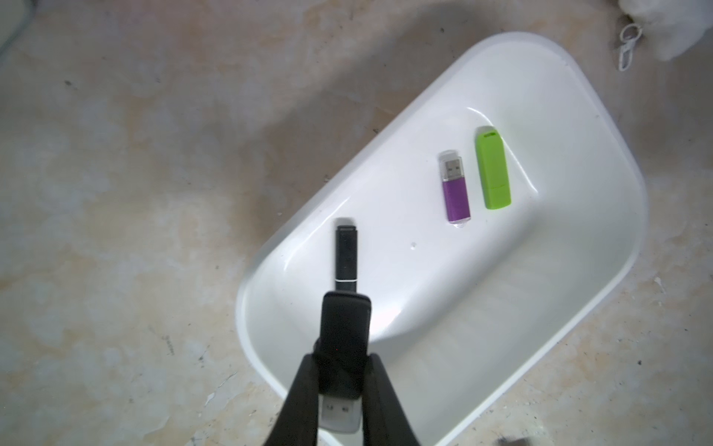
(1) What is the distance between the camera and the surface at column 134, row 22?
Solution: About 17.9 centimetres from the camera.
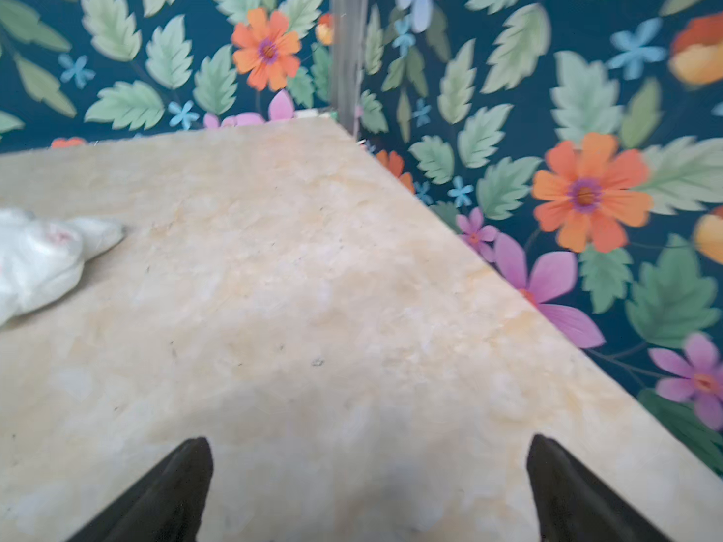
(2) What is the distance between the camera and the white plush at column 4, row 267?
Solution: About 18.6 centimetres from the camera.
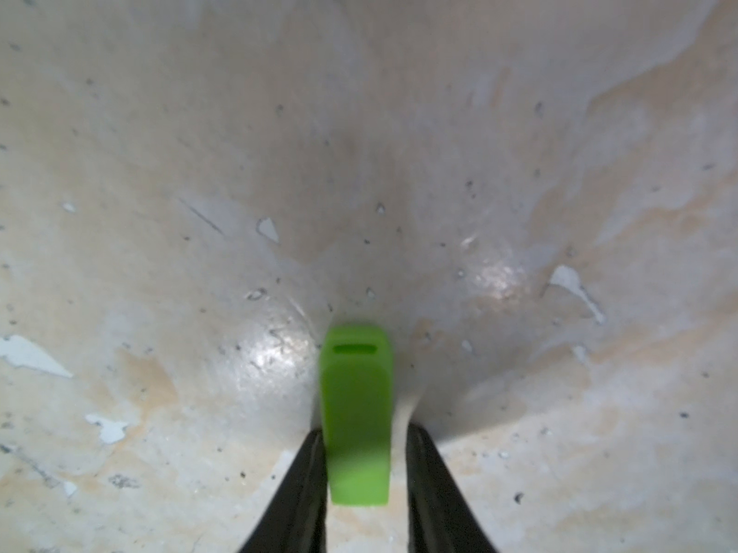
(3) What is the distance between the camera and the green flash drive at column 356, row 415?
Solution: About 7.9 centimetres from the camera.
